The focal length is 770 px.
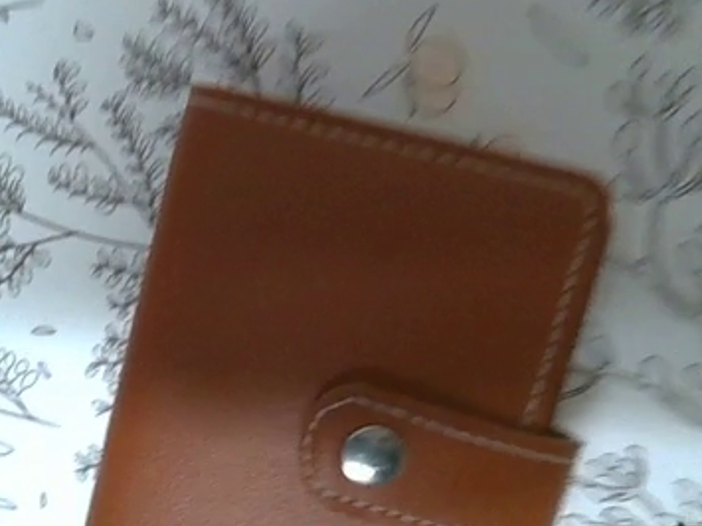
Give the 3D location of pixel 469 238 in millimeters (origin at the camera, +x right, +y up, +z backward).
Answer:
(19, 4, -126)

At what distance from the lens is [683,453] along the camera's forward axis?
0.144 metres

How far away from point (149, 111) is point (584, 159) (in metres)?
0.082

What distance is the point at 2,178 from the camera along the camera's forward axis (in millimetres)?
151

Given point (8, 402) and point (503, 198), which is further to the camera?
point (8, 402)

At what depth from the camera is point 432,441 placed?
126 mm

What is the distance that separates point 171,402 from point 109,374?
0.027m

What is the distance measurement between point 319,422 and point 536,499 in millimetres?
37

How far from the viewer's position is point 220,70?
14.6 centimetres

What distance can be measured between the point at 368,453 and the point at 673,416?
0.057 metres

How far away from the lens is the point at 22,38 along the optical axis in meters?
0.149

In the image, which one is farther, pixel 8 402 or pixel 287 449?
pixel 8 402

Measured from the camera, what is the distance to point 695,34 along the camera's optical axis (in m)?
0.140

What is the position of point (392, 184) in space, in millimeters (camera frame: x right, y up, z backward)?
(6, 13, -126)

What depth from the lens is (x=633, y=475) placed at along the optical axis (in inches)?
5.70

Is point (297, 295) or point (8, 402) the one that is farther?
point (8, 402)

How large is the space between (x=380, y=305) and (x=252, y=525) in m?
0.044

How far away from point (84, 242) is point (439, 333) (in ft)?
0.240

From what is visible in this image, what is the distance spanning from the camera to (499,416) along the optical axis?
127 millimetres

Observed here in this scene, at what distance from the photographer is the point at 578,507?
5.74 inches

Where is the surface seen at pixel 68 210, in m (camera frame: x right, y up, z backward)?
(-0.057, 0.011, -0.150)
